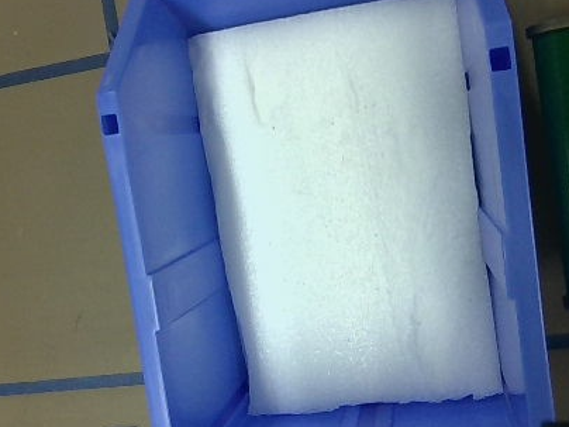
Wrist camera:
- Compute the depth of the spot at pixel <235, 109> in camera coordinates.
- 426 millimetres
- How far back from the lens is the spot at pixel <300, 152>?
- 419 millimetres
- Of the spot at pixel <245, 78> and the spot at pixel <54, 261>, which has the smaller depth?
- the spot at pixel <245, 78>
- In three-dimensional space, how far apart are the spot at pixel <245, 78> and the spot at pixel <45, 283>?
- 227 millimetres
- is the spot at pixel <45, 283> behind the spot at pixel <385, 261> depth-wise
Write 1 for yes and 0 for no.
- 1
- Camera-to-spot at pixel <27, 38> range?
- 482 millimetres
